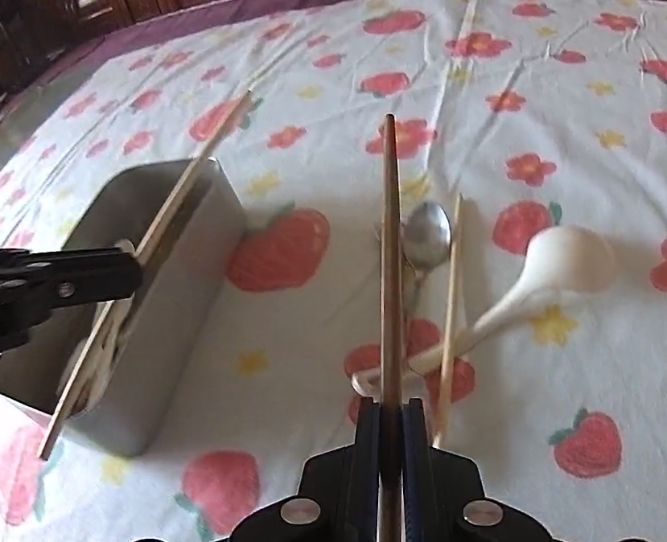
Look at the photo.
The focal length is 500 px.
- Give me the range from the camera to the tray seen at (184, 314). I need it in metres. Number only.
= 0.299
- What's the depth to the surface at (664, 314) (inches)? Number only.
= 9.0
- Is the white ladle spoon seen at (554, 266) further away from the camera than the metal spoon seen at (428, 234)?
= Nope.
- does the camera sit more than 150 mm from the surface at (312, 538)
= Nope.
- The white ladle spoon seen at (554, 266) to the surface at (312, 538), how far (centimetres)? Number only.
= 21.5
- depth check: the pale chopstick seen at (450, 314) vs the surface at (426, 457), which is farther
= pale chopstick seen at (450, 314)
